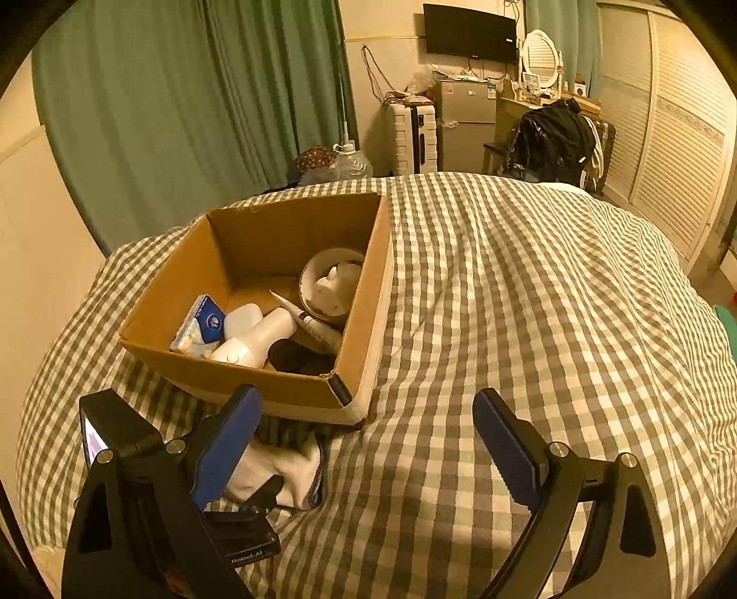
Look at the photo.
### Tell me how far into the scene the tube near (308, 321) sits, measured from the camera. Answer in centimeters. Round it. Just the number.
27

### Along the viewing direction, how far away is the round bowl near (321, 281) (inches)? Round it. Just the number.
11

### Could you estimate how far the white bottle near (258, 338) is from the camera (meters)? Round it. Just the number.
0.25

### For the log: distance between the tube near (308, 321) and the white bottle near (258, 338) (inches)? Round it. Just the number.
2

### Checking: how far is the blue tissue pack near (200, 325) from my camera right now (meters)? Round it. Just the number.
0.27

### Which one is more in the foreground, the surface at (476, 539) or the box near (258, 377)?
surface at (476, 539)

